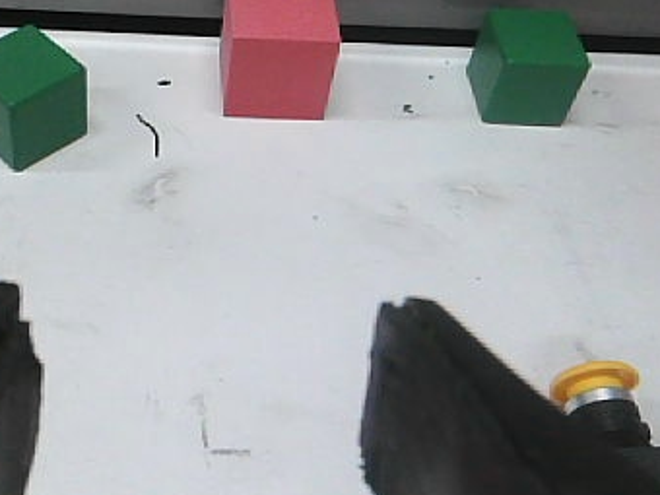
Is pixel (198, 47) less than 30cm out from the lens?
nope
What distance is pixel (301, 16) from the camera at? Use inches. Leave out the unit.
20.1
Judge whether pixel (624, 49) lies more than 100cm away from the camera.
nope
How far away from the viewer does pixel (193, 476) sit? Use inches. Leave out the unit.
15.8
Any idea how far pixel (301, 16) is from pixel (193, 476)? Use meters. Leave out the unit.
0.247
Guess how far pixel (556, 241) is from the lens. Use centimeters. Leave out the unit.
52.1
